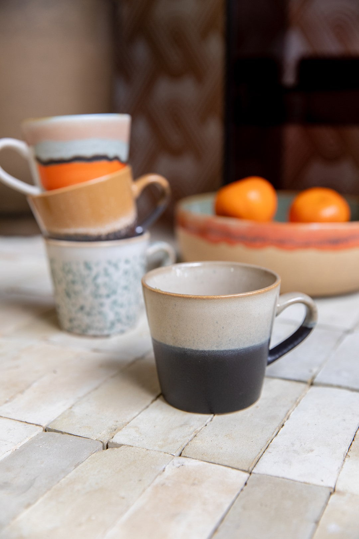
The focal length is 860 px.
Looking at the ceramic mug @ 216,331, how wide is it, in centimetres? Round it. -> 9 cm
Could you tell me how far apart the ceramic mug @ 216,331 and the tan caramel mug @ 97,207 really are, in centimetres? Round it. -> approx 18 cm
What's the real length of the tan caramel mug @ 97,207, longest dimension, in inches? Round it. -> I make the tan caramel mug @ 97,207 about 4 in.
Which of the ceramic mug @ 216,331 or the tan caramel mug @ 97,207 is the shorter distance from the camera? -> The ceramic mug.
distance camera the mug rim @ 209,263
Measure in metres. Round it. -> The camera is 0.61 m from the mug rim @ 209,263.
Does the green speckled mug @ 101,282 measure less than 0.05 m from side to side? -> No
